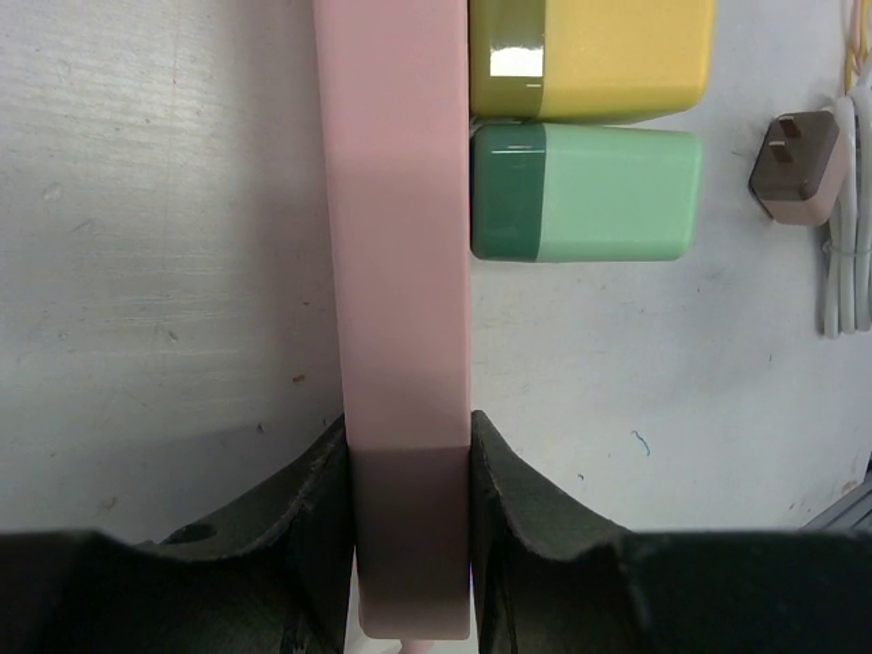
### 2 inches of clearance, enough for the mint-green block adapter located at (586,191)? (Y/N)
Y

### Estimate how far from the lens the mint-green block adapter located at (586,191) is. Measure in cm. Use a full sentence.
The camera is separated from the mint-green block adapter located at (586,191) by 10.1 centimetres.

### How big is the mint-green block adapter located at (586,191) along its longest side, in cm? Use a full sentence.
Measured end to end, the mint-green block adapter located at (586,191) is approximately 4.5 centimetres.

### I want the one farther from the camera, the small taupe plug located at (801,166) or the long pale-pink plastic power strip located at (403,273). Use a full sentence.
As for the small taupe plug located at (801,166) and the long pale-pink plastic power strip located at (403,273), the farther away is the small taupe plug.

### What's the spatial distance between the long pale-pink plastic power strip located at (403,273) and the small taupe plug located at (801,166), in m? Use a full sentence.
The distance separating the long pale-pink plastic power strip located at (403,273) and the small taupe plug located at (801,166) is roughly 0.242 metres.

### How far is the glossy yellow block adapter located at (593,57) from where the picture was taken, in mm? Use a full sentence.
The glossy yellow block adapter located at (593,57) appears at a camera distance of 95 millimetres.

